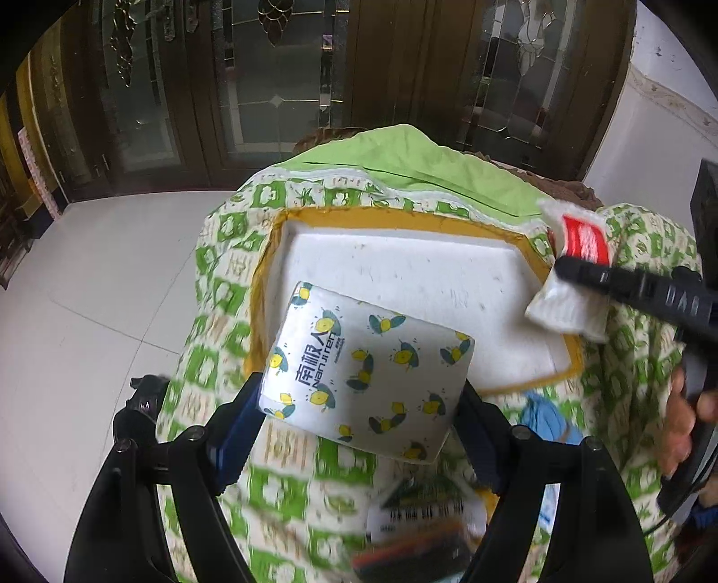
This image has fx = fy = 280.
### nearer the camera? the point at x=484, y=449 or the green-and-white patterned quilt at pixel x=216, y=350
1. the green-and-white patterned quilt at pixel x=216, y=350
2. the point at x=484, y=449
2

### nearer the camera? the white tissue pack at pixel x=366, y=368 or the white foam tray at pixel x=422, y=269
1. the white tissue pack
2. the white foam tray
1

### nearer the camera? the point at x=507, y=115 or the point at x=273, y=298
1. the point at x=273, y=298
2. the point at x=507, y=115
1

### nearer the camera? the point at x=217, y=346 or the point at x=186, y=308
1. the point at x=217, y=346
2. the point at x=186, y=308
1

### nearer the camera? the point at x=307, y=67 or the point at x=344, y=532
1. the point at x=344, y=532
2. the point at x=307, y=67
1

